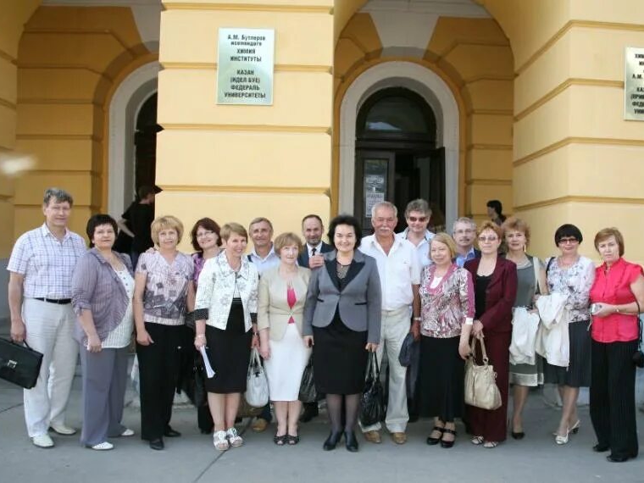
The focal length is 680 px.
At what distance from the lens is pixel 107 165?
952 centimetres

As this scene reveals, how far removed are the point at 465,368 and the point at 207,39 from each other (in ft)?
12.9

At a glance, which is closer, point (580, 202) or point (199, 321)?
point (199, 321)

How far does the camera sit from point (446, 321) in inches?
197

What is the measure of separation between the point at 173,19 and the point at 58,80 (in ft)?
11.2

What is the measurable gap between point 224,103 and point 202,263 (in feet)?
6.29

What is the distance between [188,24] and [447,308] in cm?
377

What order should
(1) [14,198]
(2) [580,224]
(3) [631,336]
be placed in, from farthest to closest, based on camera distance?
(1) [14,198], (2) [580,224], (3) [631,336]

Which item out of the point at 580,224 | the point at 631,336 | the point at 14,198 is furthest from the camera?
the point at 14,198

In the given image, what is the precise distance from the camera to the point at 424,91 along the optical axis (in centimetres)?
992

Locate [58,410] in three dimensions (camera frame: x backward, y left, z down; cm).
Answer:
(-527, 206, 132)

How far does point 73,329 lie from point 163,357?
766 mm

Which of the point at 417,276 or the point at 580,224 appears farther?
the point at 580,224

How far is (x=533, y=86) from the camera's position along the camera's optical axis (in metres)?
7.34

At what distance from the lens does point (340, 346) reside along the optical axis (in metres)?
4.96

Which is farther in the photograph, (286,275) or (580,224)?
(580,224)

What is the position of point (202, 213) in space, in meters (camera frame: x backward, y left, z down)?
(-6.53, 1.15, -0.27)

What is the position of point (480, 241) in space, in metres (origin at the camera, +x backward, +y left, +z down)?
(-5.08, -1.19, 0.00)

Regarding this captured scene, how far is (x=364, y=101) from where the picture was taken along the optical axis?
10.0 m

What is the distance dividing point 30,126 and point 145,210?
8.32 ft

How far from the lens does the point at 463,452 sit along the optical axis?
496cm

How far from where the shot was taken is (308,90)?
655 cm

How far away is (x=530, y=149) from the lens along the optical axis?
7.36m
